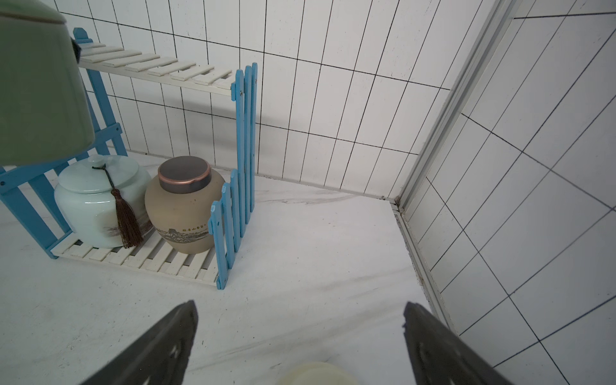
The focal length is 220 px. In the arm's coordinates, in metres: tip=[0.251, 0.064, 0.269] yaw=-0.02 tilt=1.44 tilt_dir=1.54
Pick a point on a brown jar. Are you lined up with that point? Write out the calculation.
Brown jar: at (183, 213)
Spot straight below the gripper: below the picture
Gap right in the picture ≈ -0.154 m
Gap up in the picture ≈ 0.188 m
Picture right, in the arm's axes = (cos(yaw), sin(yaw)) = (cos(-0.02), sin(-0.02)) = (1.000, -0.020)
Picture up, in the arm's axes = (-sin(yaw), cos(yaw)) = (0.020, 1.000)
Move = gap right × picture right + gap up × picture up = -0.154 × (1.000, -0.020) + 0.188 × (0.020, 1.000) = (-0.150, 0.191) m
New position = tip + move = (0.251, 0.064) + (-0.150, 0.191) = (0.101, 0.255) m
Distance to move = √((-0.150)² + 0.191²) = 0.243 m
Lined up (within 0.02 m)? 0.243 ≥ 0.02, so no
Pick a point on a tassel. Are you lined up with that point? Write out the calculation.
Tassel: at (128, 217)
Spot straight below the gripper: below the picture
Gap right in the picture ≈ -0.248 m
Gap up in the picture ≈ 0.203 m
Picture right, in the arm's axes = (cos(yaw), sin(yaw)) = (cos(-0.02), sin(-0.02)) = (1.000, -0.020)
Picture up, in the arm's axes = (-sin(yaw), cos(yaw)) = (0.020, 1.000)
Move = gap right × picture right + gap up × picture up = -0.248 × (1.000, -0.020) + 0.203 × (0.020, 1.000) = (-0.244, 0.208) m
New position = tip + move = (0.251, 0.064) + (-0.244, 0.208) = (0.007, 0.272) m
Distance to move = √((-0.244)² + 0.208²) = 0.321 m
Lined up (within 0.02 m)? 0.321 ≥ 0.02, so no
